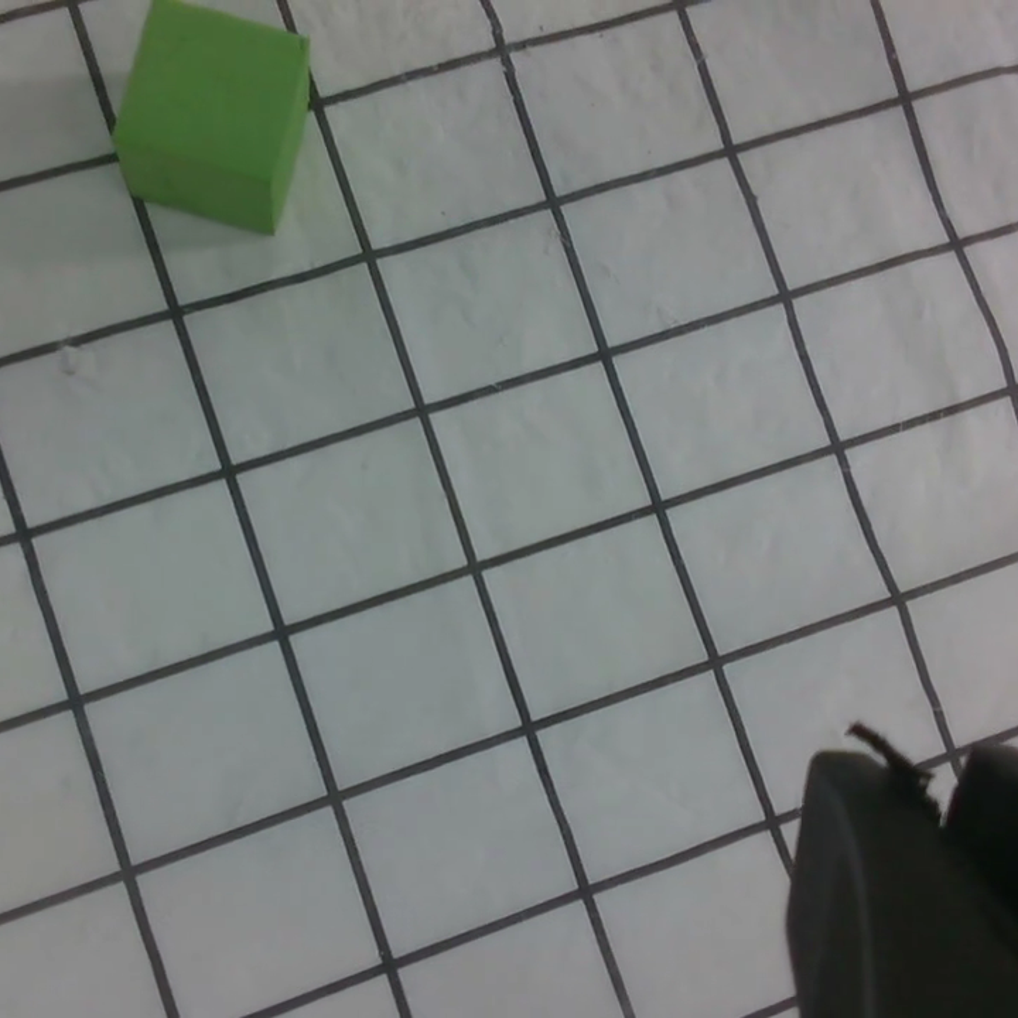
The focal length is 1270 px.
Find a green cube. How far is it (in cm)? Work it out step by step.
Location: (219, 82)
Endpoints: (128, 90), (299, 139)
Span in pixels = √((299 - 128)² + (139 - 90)²) = 178 px
Real span ≈ 3.7 cm
Depth = focal length × real span / span in pixels = 1270 × 3.7 / 178 = 26.4 cm
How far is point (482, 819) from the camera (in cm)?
29.6
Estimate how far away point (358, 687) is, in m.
0.298
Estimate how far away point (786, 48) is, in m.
0.334
